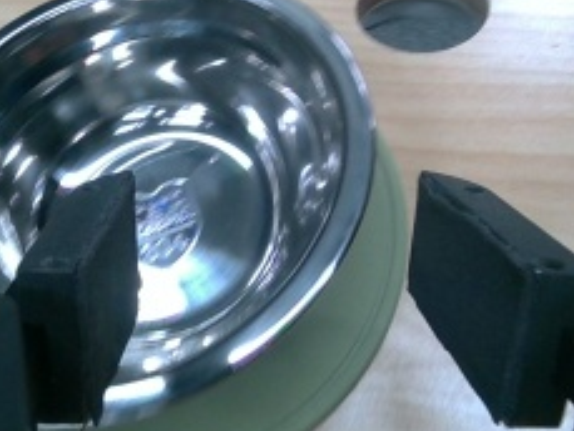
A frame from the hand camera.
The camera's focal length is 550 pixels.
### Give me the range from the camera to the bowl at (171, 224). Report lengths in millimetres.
179 mm or so.

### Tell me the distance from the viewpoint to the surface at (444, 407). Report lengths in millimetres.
150 mm or so.

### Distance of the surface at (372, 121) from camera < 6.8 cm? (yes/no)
No.

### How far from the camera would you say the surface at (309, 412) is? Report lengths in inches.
Close to 5.9 in.

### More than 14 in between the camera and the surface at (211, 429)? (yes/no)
No.

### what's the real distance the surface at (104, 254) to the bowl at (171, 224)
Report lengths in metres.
0.103 m or so.

